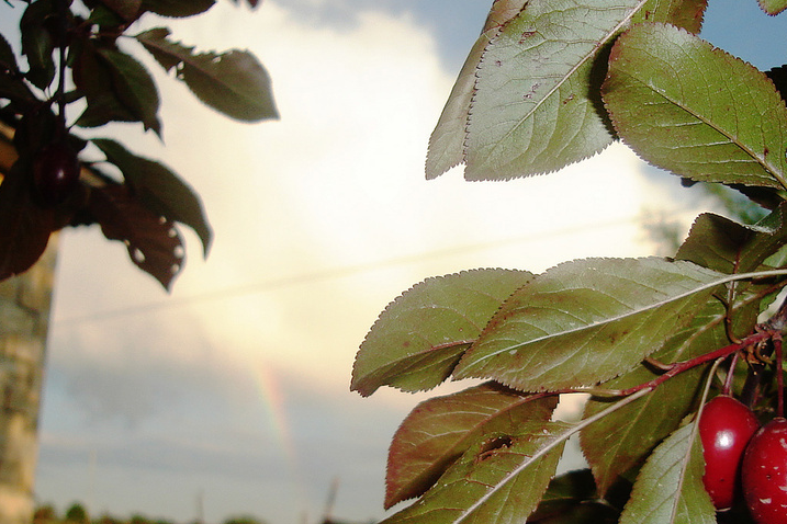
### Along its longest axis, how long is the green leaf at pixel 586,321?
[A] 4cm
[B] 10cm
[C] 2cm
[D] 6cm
D

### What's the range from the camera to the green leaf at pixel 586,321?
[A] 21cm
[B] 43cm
A

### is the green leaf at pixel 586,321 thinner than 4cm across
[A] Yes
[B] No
A

